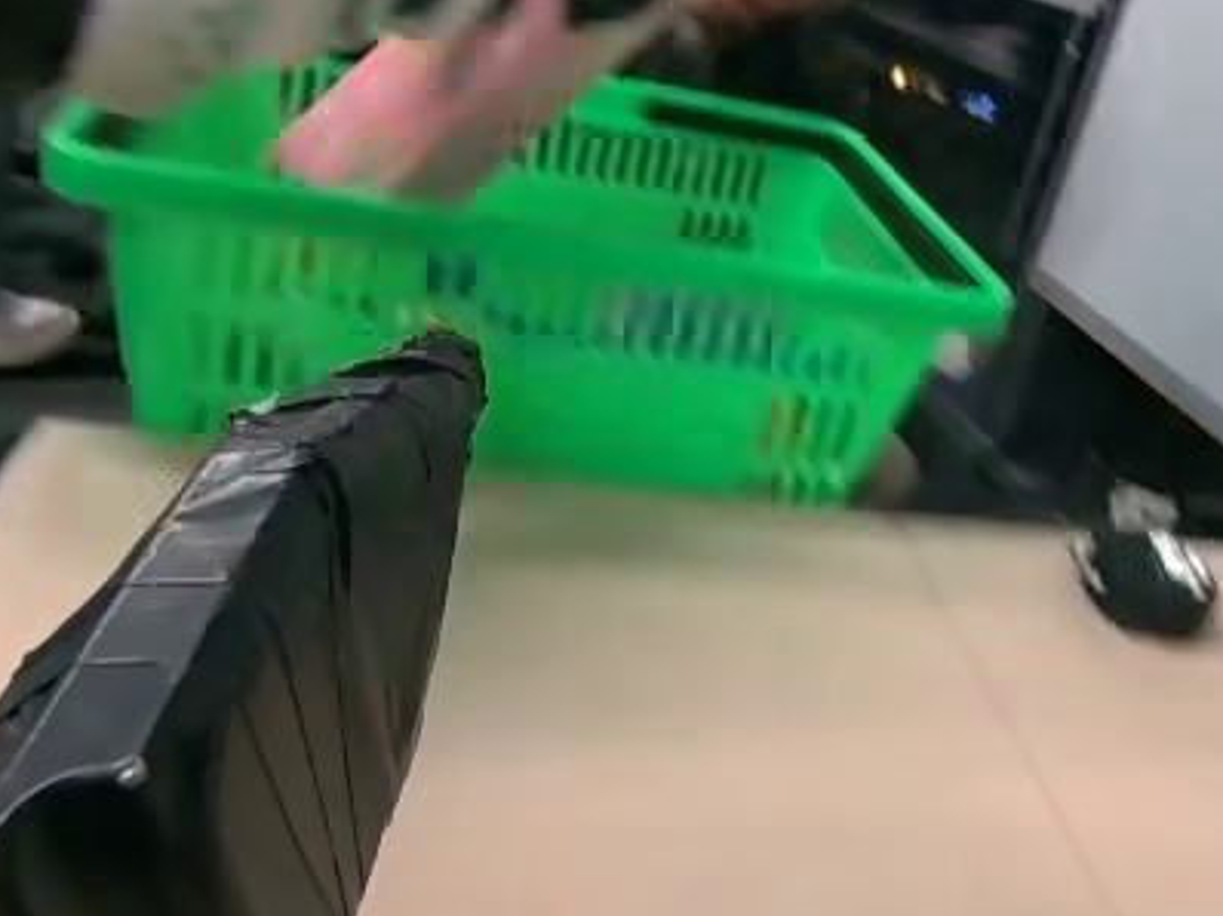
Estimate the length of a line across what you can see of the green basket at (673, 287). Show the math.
Real span ≈ 38.8 cm
Opposite edges: (111, 238), (1002, 317)
Span in pixels = sqrt((1002 - 111)^2 + (317 - 238)^2) = 894 px
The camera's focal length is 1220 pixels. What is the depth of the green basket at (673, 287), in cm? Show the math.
Depth = focal length * real span / span in pixels = 1220 * 38.8 / 894 = 52.9 cm
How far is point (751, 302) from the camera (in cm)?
55.4
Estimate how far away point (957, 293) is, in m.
0.561
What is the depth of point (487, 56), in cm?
49.8
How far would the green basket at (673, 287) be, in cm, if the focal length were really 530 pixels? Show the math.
Depth = focal length * real span / span in pixels = 530 * 38.8 / 894 = 23.0 cm
